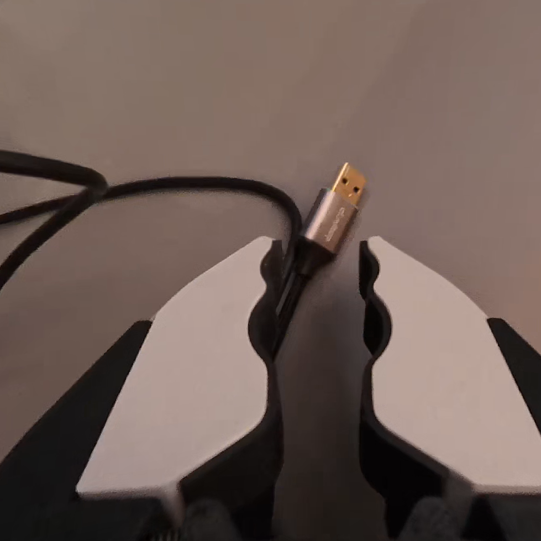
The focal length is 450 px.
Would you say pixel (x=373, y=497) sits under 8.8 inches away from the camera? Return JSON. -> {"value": true}
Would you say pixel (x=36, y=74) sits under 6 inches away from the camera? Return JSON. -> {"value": false}
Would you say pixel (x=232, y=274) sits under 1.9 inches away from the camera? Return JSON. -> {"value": false}
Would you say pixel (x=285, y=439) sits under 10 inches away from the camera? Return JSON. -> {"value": true}
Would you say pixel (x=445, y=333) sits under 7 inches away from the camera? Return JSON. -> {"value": true}
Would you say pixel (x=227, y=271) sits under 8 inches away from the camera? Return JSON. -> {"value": true}
